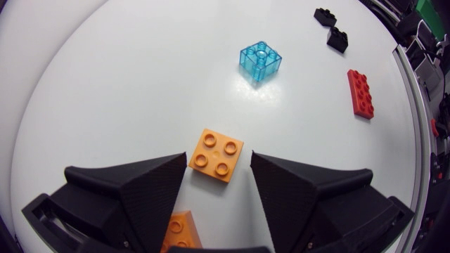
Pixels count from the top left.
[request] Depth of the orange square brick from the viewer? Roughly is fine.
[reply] The orange square brick sits about 11 cm away.
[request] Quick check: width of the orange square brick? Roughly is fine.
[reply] Just about 3 cm.
